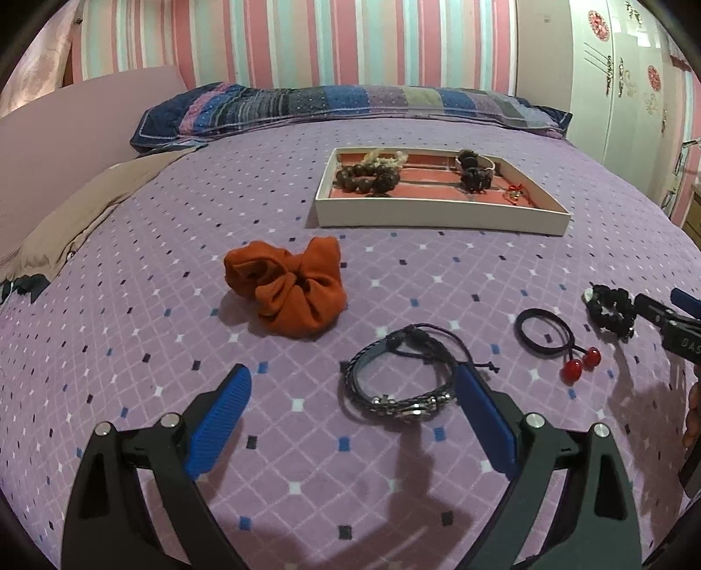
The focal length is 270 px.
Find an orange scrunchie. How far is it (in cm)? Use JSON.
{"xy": [289, 285], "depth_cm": 17.8}
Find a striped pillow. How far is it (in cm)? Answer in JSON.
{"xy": [350, 105], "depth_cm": 91.6}
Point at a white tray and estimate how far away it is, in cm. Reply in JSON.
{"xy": [442, 215], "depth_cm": 28.1}
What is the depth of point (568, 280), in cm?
21.5
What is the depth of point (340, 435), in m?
0.134
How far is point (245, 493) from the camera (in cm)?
10.6
